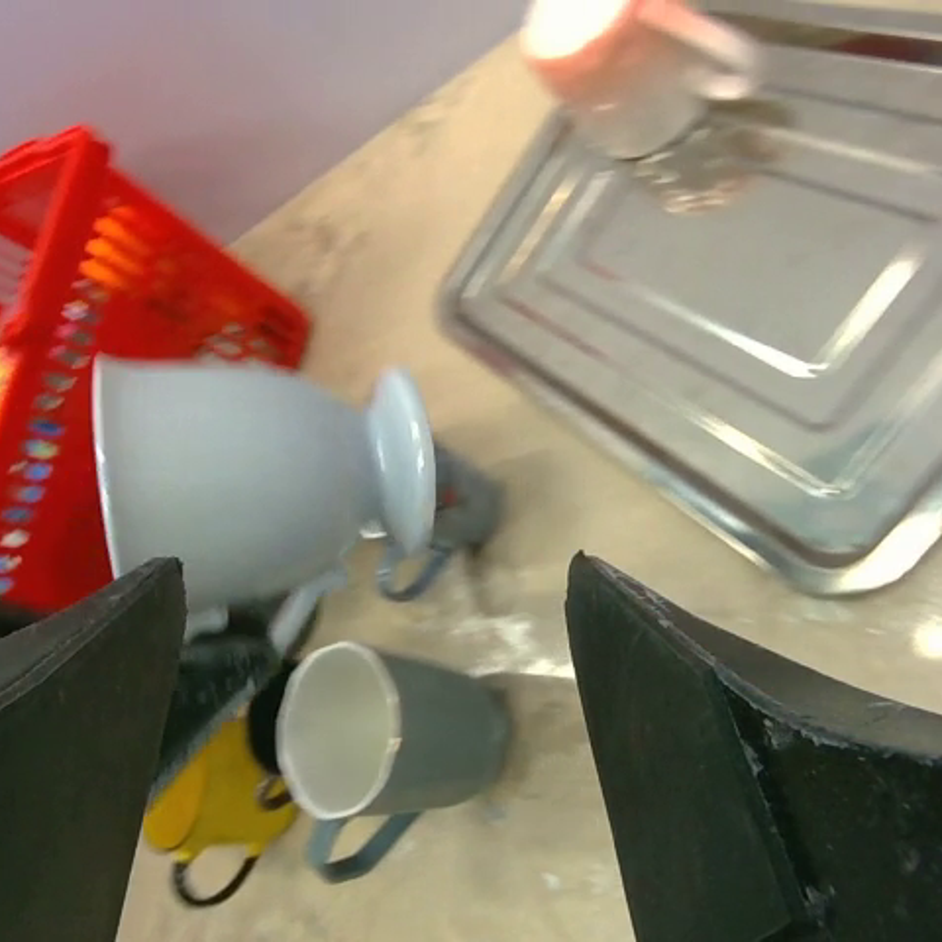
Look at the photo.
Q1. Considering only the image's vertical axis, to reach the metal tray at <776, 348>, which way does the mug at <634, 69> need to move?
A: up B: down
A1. B

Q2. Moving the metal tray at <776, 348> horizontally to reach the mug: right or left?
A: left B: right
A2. A

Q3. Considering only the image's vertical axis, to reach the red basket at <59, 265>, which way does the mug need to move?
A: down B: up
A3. A

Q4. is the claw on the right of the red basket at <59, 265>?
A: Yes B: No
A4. A

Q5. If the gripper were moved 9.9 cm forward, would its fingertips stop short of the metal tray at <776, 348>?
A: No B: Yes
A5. B

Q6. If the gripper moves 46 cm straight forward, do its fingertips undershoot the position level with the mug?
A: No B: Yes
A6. A

